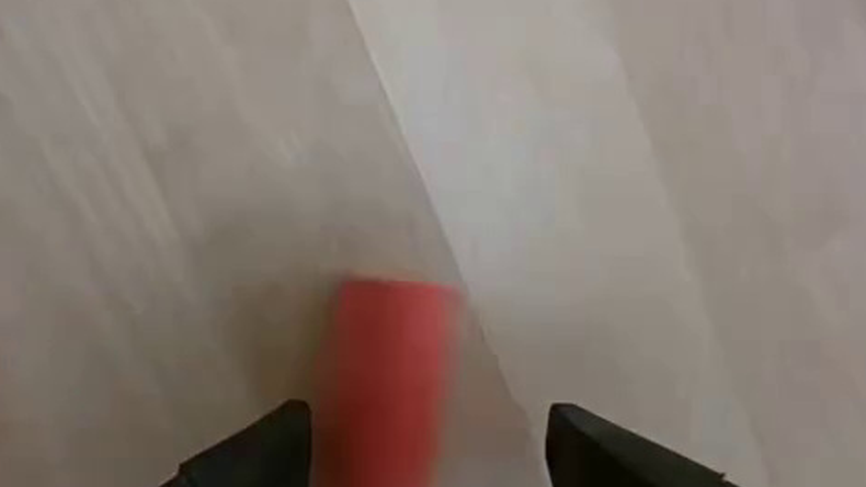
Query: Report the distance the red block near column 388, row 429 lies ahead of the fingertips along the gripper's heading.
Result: 5 mm.
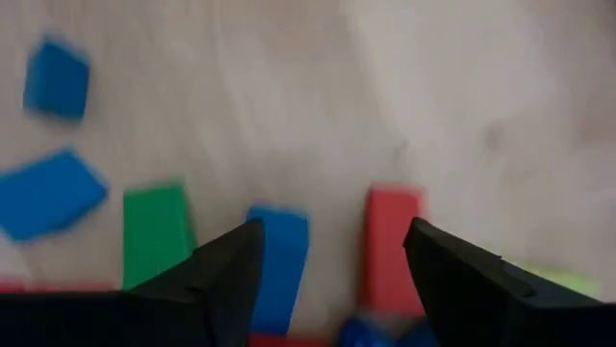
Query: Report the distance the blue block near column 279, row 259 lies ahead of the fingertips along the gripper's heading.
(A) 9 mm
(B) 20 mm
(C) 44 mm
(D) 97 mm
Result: B
